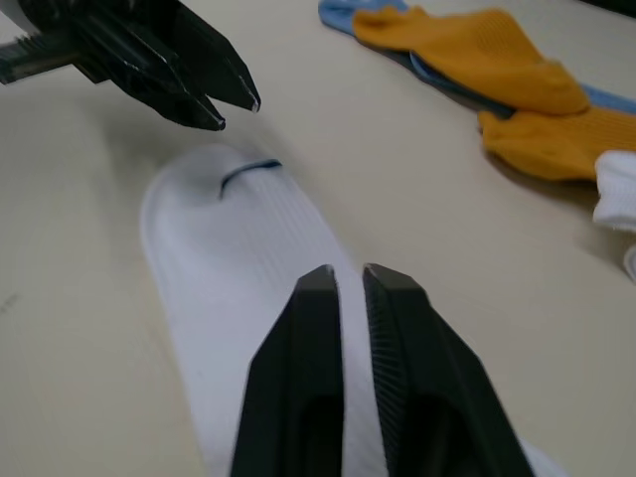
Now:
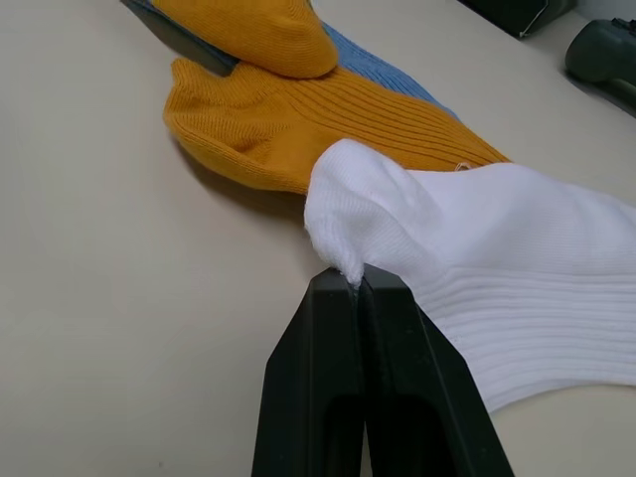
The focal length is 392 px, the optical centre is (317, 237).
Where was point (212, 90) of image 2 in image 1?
[506, 128]
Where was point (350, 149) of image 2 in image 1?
[617, 154]
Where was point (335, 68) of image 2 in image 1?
[588, 105]
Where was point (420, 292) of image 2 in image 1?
out of view
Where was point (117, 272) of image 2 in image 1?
[483, 221]
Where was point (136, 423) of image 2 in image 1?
[516, 285]
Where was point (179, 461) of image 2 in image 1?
[543, 304]
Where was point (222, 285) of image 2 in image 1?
[541, 231]
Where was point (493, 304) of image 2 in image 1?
out of view
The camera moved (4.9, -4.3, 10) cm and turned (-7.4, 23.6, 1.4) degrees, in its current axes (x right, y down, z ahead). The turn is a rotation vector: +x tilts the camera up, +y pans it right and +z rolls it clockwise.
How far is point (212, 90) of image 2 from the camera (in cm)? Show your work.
In image 1: (506, 128)
Lens distortion: small
With the camera's turn undone = (506, 128) rotated by (7.4, -23.6, -1.4) degrees = (332, 82)
Shift in x = 332 - 212 = 120 px
Pixels from centre = 332 - 317 = 15 px
Depth = (focal length * move right - pixels from centre * move ahead) / shift = (392 * 4.9 - 15 * 10) / 120 = (1920.8 - 150) / 120 = 1770.8 / 120 = 14.8 cm
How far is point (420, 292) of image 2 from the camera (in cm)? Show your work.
In image 1: out of view, so can't triangulate
Depth by eye: about 11.2 cm
